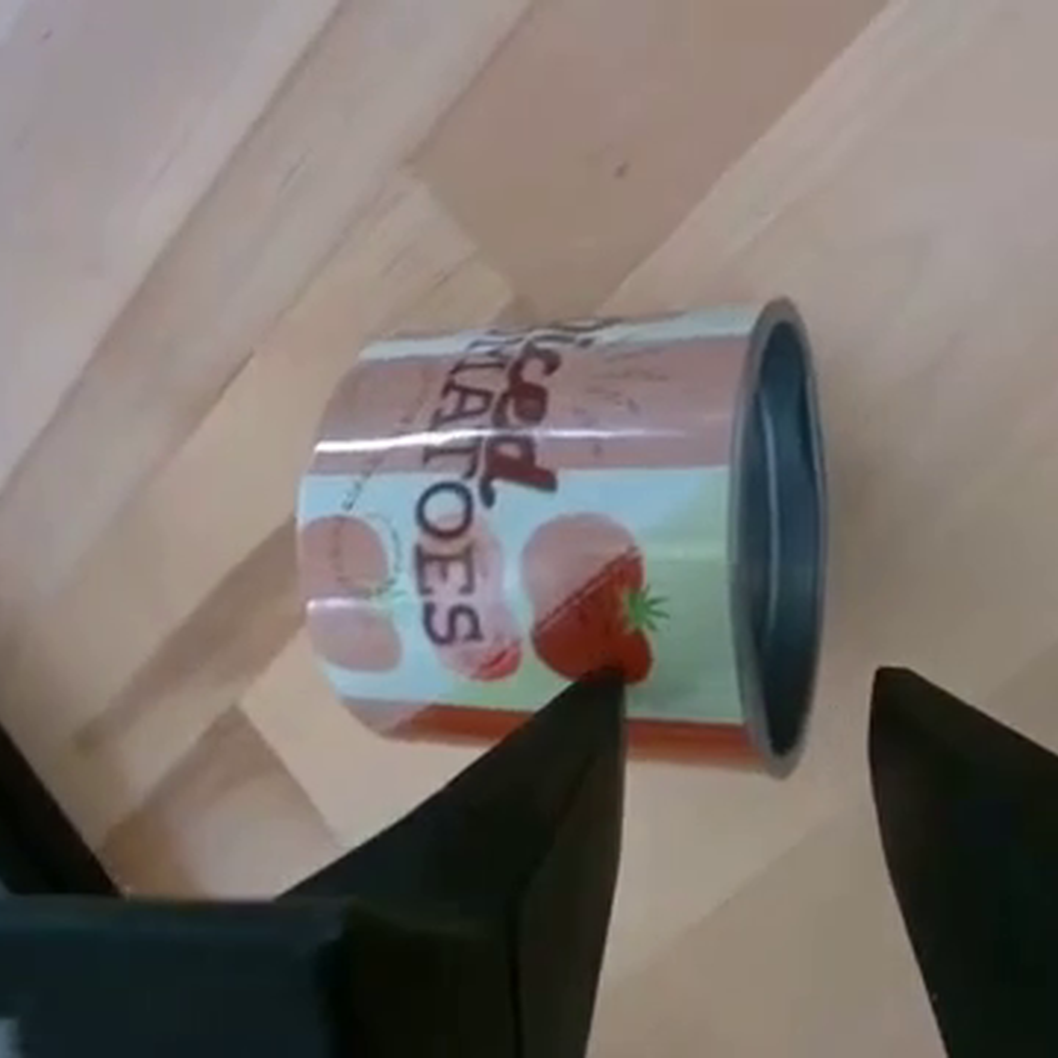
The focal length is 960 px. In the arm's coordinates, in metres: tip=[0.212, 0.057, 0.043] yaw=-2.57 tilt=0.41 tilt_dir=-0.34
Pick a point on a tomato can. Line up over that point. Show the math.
Tomato can: at (559, 545)
Going straight down, the gripper lands at: (743, 704)
Gap right in the picture ~ -0.020 m
Gap up in the picture ~ 0.019 m
Picture right, in the arm's axes = (cos(yaw), sin(yaw)) = (cos(-2.57), sin(-2.57)) = (-0.841, -0.541)
Picture up, in the arm's axes = (-sin(yaw), cos(yaw)) = (0.541, -0.841)
Move = gap right * picture right + gap up * picture up = -0.020 * (-0.841, -0.541) + 0.019 * (0.541, -0.841) = (0.027, -0.005) m
New position = tip + move = (0.212, 0.057) + (0.027, -0.005) = (0.239, 0.052) m
Length of the move = sqrt(0.027**2 + (-0.005)**2) = 0.027 m
Lined up already (within 0.02 m)? 0.027 >= 0.02, so no
